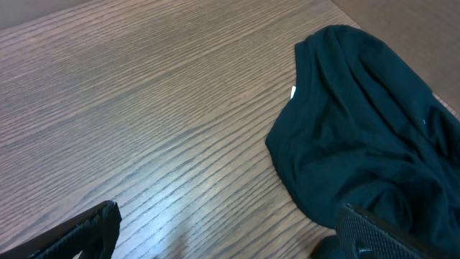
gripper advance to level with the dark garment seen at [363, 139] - 174 mm
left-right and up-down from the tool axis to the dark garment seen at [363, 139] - right 159 mm, then down 54 mm
